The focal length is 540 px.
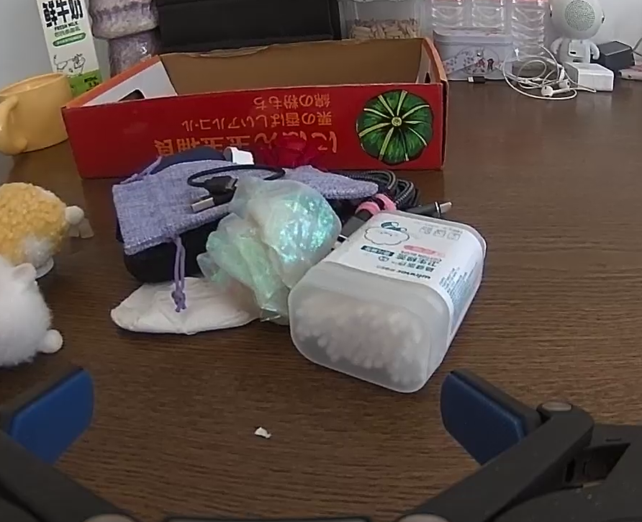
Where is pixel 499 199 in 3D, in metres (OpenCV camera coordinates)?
(0.128, -0.043, 0.368)

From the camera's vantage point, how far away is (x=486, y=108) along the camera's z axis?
22.05 inches

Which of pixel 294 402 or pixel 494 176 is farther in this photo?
pixel 494 176

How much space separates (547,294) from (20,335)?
272 mm

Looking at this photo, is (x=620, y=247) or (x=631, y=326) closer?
(x=631, y=326)

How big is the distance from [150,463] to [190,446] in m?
0.018

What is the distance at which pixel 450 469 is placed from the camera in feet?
0.607

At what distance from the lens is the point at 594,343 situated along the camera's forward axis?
0.774 feet

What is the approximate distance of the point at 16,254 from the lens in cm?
27.1

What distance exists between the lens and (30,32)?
2.769ft

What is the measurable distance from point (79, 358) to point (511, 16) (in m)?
0.726

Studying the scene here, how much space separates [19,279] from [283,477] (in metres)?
0.162

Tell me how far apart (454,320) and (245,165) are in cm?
17.6

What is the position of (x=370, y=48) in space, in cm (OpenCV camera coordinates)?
(6.0, -24.1, 57.7)

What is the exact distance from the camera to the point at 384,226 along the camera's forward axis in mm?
257

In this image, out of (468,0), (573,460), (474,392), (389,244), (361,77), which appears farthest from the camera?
(468,0)

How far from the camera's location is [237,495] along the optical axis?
182mm

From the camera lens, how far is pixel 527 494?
67 millimetres

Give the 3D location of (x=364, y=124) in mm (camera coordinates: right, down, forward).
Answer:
(34, -103, 400)

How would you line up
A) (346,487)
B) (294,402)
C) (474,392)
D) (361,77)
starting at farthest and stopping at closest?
1. (361,77)
2. (294,402)
3. (346,487)
4. (474,392)

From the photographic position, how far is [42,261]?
0.293 m

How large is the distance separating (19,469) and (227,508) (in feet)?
0.421

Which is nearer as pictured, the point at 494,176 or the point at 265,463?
the point at 265,463
